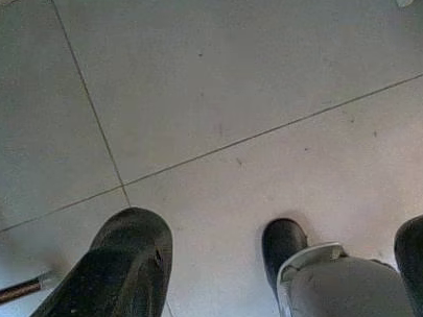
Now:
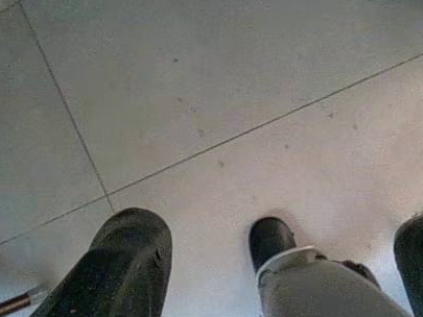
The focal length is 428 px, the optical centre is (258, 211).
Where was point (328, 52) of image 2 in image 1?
[354, 57]
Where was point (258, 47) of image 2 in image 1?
[284, 47]
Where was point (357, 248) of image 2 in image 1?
[369, 255]
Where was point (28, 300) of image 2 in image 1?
[38, 286]
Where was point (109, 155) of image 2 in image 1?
[127, 146]
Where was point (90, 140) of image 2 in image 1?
[109, 129]
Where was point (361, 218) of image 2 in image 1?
[375, 225]
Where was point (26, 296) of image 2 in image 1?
[36, 281]
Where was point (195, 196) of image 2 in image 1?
[211, 192]
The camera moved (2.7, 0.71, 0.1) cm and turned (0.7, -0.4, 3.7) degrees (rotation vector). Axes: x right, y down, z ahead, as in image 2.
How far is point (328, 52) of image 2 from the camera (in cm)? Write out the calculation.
In image 1: (354, 57)
Lens distortion: small
Corrected for the turn = (354, 57) rotated by (-0.7, 0.4, -3.7) degrees = (347, 57)
Parallax in x = 347 − 328 = 19 px
Pixels from centre = 347 − 258 = 89 px
Depth = (focal length × move right − pixels from centre × move ahead) / parallax = (428 × 2.7 − 89 × 0.1) / 19 = (1155.6 − 8.9) / 19 = 1146.7 / 19 = 60.4 cm
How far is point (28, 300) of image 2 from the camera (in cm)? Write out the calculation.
In image 1: (38, 286)
Lens distortion: small
Corrected for the turn = (38, 286) rotated by (-0.7, 0.4, -3.7) degrees = (47, 305)
Parallax in x = 47 − 28 = 19 px
Pixels from centre = 47 − 258 = -211 px
Depth = (focal length × move right − pixels from centre × move ahead) / parallax = (428 × 2.7 − (-211) × 0.1) / 19 = (1155.6 − (-21.1)) / 19 = 1176.7 / 19 = 61.9 cm
